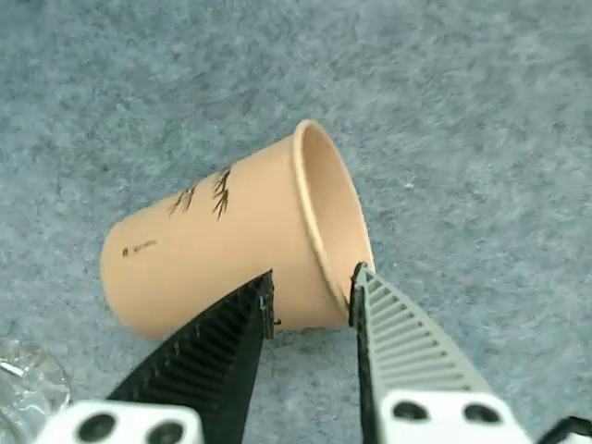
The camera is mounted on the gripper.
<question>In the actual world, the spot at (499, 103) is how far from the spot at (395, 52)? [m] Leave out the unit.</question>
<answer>0.045</answer>
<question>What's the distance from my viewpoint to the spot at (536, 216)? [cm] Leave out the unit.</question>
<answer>17.3</answer>
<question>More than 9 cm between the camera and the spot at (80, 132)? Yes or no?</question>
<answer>yes</answer>
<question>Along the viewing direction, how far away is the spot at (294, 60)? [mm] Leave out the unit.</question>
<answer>167</answer>
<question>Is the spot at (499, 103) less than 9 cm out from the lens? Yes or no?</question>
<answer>no</answer>
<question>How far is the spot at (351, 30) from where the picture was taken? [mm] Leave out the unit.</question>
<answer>161</answer>
